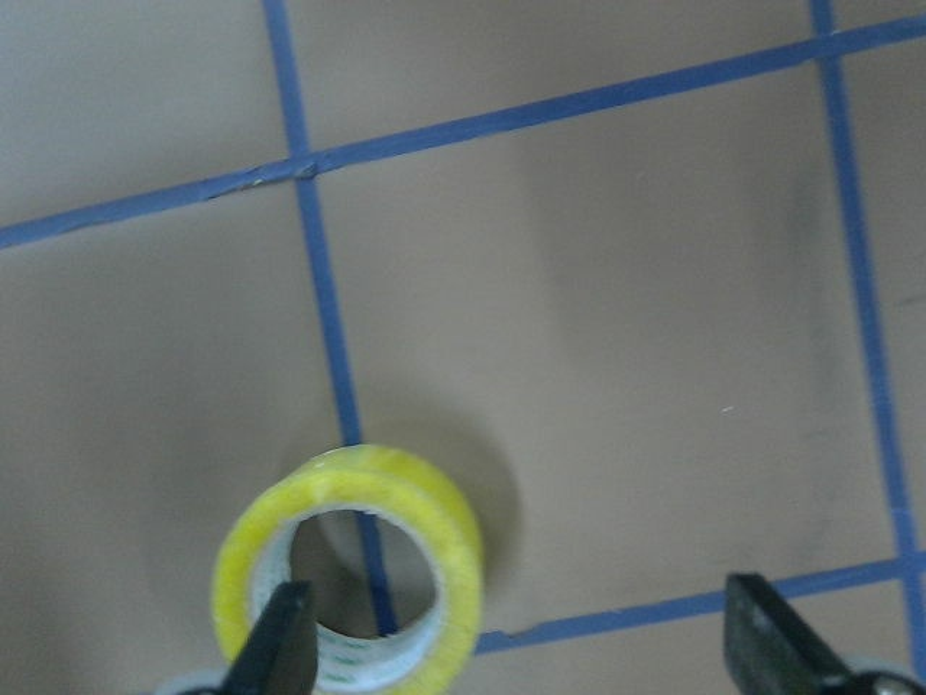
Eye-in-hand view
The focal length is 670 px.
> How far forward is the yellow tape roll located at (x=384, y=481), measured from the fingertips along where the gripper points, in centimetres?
11.0 cm more.
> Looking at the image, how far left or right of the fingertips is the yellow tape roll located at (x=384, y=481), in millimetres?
My estimate is 45 mm left.
